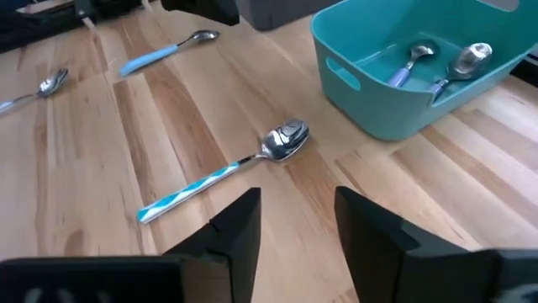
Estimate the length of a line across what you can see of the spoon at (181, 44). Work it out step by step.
Real span ≈ 15.0 cm
Edges: (119, 70), (215, 31)
Span in pixels = √((215 − 119)² + (70 − 31)²) = 104 px
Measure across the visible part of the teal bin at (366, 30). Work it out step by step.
Real span ≈ 18.1 cm
Edges: (319, 70), (510, 70)
Span in pixels = 510 − 319 = 191 px
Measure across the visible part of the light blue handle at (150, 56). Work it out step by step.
Real span ≈ 8.8 cm
Edges: (120, 72), (176, 44)
Span in pixels = √((176 − 120)² + (72 − 44)²) = 63 px
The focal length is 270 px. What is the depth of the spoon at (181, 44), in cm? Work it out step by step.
Depth = focal length × real span ÷ span in pixels = 270 × 15.0 ÷ 104 = 38.9 cm
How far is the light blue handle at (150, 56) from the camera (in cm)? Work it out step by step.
Depth = focal length × real span ÷ span in pixels = 270 × 8.8 ÷ 63 = 37.7 cm
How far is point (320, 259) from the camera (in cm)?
20.9
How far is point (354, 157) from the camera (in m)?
0.261
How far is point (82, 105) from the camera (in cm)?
35.7
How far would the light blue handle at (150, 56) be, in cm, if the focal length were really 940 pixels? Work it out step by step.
Depth = focal length × real span ÷ span in pixels = 940 × 8.8 ÷ 63 = 131.3 cm
